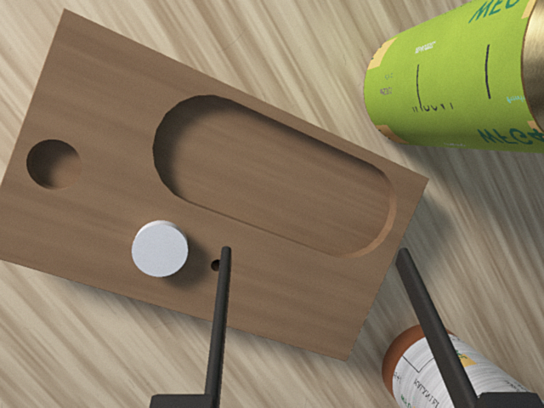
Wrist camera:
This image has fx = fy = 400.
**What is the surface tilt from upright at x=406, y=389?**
0°

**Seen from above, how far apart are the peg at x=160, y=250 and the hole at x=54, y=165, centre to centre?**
0.06 m

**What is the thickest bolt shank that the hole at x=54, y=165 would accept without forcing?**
0.02 m

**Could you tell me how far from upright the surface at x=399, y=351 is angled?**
0°

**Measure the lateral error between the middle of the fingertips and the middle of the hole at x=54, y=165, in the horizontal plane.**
0.11 m

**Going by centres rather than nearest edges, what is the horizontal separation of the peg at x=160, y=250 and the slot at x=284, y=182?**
0.07 m

